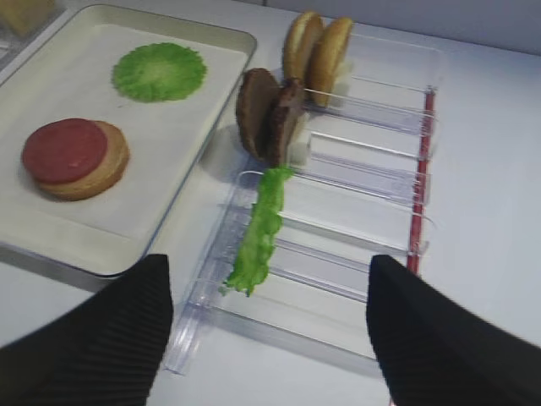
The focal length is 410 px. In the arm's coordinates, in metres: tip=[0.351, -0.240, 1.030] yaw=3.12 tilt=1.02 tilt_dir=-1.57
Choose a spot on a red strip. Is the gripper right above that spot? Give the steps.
Red strip: pixel (416, 230)
Spot straight below the gripper: below the picture
Gap right in the picture ≈ 0.133 m
Gap up in the picture ≈ 0.153 m
Picture right, in the arm's axes = (cos(yaw), sin(yaw)) = (cos(3.12), sin(3.12)) = (-1.000, 0.022)
Picture up, in the arm's axes = (-sin(yaw), cos(yaw)) = (-0.022, -1.000)
Move = gap right · picture right + gap up · picture up = 0.133 · (-1.000, 0.022) + 0.153 · (-0.022, -1.000) = (-0.136, -0.150) m
New position = tip + move = (0.351, -0.240) + (-0.136, -0.150) = (0.215, -0.390) m
Distance to move = √((-0.136)² + (-0.150)²) = 0.202 m
Lined up (within 0.02 m)? 0.202 ≥ 0.02, so no
